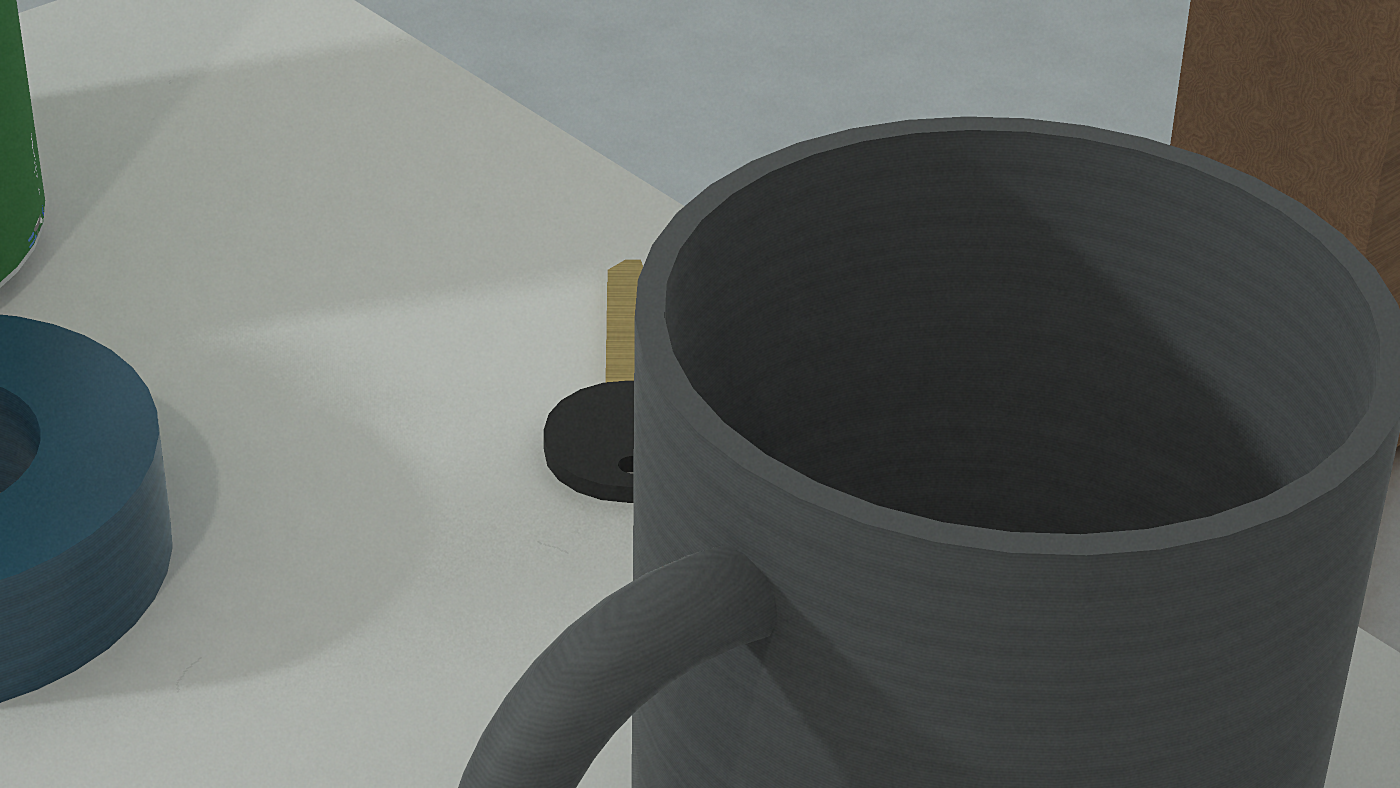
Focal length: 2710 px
Compare the depth of the spot at pixel (1135, 684) and the spot at pixel (487, 596); which is closer to the camera? -> the spot at pixel (1135, 684)
Compare the depth of the spot at pixel (1090, 16) and the spot at pixel (690, 741); which is closer to the camera? -> the spot at pixel (690, 741)
how far away is the spot at pixel (1287, 716) from the spot at pixel (487, 596) -> 125 mm
distance from camera to the spot at pixel (745, 763)? -> 273 mm
